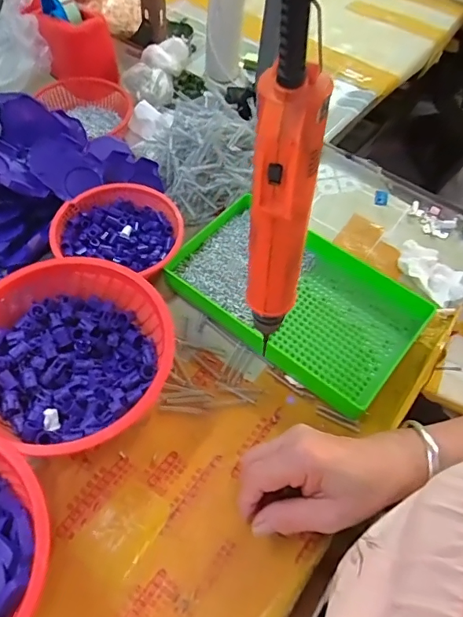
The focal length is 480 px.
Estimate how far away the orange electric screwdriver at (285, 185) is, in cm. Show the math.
Opposite edges: (276, 63), (260, 332)
Real size across the view ≈ 15.0 cm
Size in the image = sqrt((276 - 260)^2 + (332 - 63)^2) = 269 px
Distance from the camera = focal length * real size / size in the image = 480 * 15.0 / 269 = 26.8 cm
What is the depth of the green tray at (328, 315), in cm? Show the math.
Opposite edges: (197, 233), (394, 369)
Real size across the view ≈ 25.3 cm
Size in the image = sqrt((394 - 197)^2 + (369 - 233)^2) = 239 px
Distance from the camera = focal length * real size / size in the image = 480 * 25.3 / 239 = 50.8 cm
